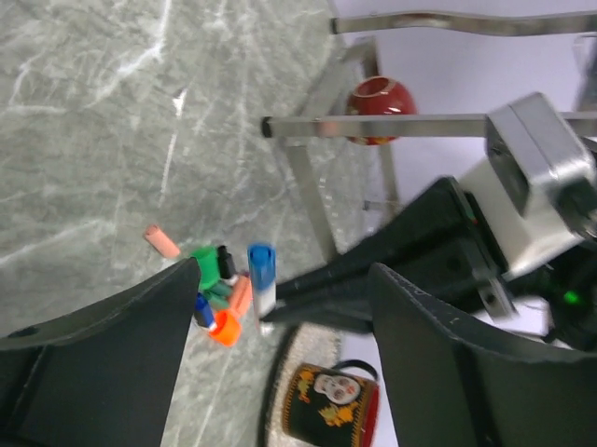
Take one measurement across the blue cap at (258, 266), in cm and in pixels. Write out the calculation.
Actual span ≈ 1.2 cm
Edge pixels: (249, 267), (275, 266)
Apparent span = sqrt((275 - 249)^2 + (267 - 266)^2) = 26 px
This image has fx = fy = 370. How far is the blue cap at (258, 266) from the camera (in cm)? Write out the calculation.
Distance = focal length * actual span / apparent span = 370 * 1.2 / 26 = 17.1 cm
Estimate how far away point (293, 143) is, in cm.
43.0
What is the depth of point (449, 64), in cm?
67.7
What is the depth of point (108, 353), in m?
0.082
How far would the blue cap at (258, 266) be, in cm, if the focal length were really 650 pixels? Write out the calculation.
Distance = focal length * actual span / apparent span = 650 * 1.2 / 26 = 30.0 cm
